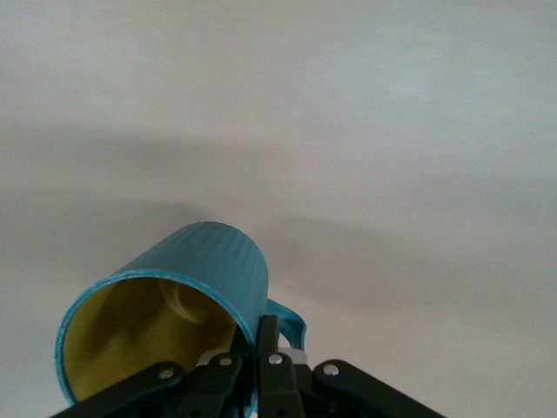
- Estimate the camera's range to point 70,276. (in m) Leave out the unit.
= 0.325
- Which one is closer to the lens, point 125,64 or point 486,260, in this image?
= point 125,64
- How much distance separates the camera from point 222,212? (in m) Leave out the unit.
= 0.308
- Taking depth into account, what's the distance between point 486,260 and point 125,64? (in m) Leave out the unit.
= 0.367
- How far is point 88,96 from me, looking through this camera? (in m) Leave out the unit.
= 0.282
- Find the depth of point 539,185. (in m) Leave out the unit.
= 0.299
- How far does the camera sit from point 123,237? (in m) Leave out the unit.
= 0.314
